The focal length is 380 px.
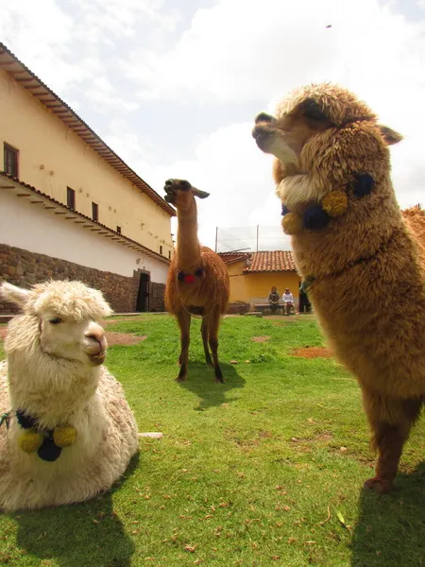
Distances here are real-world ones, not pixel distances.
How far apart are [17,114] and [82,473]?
53.0 feet

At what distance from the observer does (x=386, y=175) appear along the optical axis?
2004 mm

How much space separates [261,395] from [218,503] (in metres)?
2.71

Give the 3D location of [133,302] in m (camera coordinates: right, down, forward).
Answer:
(-4.29, 1.05, 20.67)

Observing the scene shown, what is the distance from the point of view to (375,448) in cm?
229

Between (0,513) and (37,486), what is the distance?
0.22m

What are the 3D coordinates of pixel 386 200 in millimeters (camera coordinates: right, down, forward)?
(914, -433, 1992)

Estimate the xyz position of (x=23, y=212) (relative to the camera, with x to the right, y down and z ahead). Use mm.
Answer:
(-5683, -2140, 11398)

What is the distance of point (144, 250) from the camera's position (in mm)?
21203

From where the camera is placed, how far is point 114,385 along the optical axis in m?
3.18

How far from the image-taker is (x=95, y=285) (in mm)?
16188

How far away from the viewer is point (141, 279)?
22.0 metres

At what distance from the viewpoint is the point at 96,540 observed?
75.1 inches

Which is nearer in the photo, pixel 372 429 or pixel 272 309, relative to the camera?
pixel 372 429

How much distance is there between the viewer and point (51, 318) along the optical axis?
2102 millimetres

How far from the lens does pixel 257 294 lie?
81.7 ft

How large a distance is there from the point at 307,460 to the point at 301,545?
0.98 metres

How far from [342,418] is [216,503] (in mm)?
1984

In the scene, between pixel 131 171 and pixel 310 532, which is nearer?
pixel 310 532

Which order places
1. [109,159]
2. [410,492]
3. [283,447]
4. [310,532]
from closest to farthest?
[310,532], [410,492], [283,447], [109,159]

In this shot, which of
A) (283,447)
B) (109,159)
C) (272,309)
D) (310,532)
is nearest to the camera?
(310,532)

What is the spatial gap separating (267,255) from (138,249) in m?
10.9

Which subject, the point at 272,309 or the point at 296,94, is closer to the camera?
the point at 296,94
